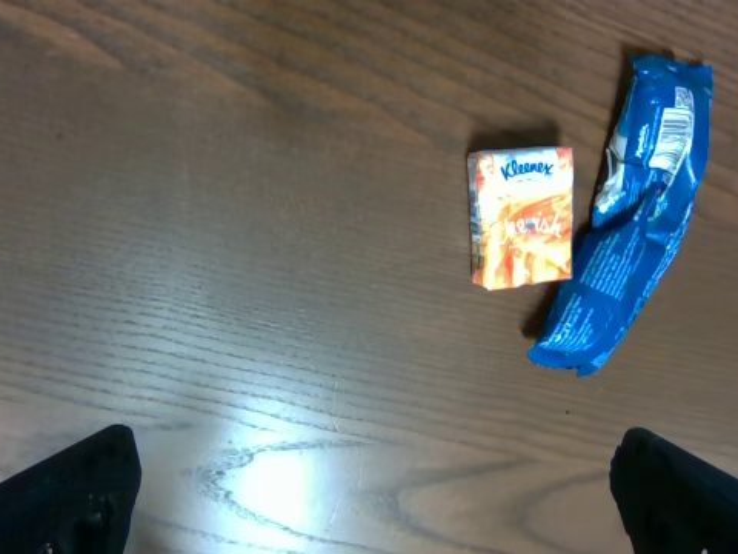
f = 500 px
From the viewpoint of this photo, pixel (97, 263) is 0.26 m away.
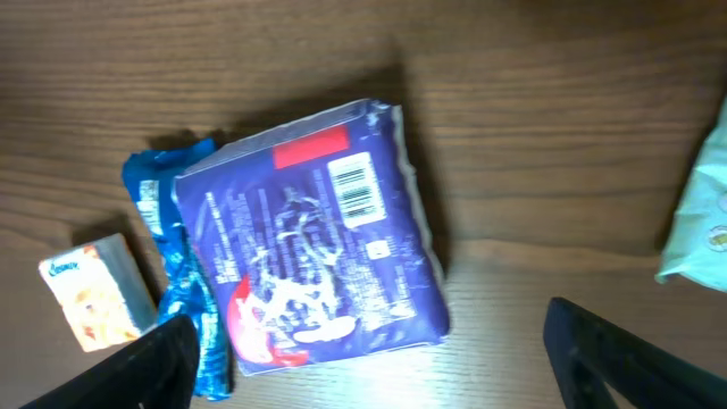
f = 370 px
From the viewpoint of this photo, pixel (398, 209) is 0.18 m away.
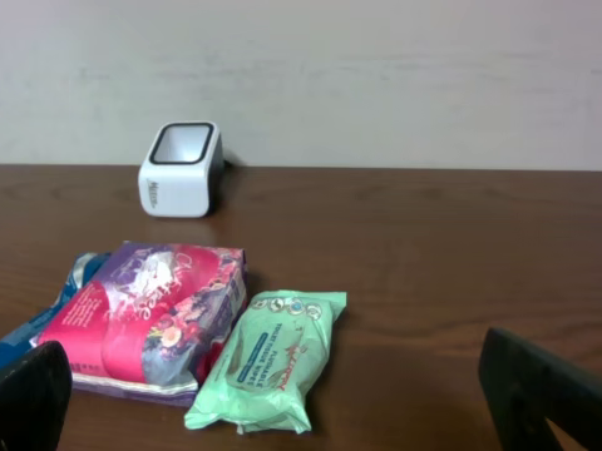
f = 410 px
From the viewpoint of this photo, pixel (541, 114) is 0.54 m away.
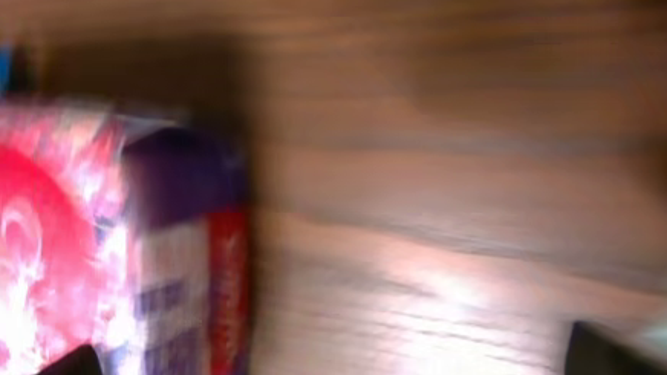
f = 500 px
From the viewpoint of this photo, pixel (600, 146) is 0.13 m away.
